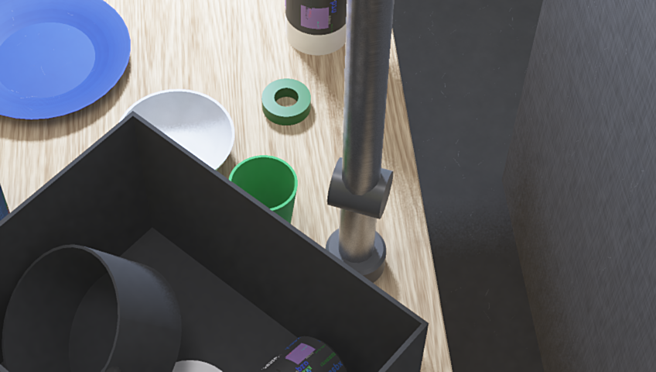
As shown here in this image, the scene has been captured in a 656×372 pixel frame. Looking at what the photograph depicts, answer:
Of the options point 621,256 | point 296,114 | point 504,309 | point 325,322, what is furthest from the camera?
point 504,309

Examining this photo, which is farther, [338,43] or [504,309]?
[504,309]

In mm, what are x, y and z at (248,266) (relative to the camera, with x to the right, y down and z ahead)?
(-89, 90, 1385)

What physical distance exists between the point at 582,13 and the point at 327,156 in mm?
582

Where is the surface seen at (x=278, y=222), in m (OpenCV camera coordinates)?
(-0.051, 0.037, 1.260)

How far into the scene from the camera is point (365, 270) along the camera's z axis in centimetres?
144.1

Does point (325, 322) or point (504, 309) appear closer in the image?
point (325, 322)

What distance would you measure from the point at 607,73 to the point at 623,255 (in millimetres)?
268

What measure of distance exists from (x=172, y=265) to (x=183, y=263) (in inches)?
0.52

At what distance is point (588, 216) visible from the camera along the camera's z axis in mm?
1979

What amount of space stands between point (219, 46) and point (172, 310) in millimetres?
504

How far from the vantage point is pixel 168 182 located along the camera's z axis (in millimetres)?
1383

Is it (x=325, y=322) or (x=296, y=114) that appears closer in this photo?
(x=325, y=322)

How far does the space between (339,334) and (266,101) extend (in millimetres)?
391

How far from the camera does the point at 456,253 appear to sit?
2496mm

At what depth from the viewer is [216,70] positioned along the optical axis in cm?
165.7

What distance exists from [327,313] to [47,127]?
19.66 inches

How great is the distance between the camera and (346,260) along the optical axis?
4.749 ft

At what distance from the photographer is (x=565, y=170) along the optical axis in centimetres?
209.4

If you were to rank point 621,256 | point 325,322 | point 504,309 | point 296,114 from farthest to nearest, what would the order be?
point 504,309
point 621,256
point 296,114
point 325,322

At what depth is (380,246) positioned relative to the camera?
4.787 feet

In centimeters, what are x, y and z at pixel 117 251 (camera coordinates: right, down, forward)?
(-24.9, 7.8, 147.1)

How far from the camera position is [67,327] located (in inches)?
54.32
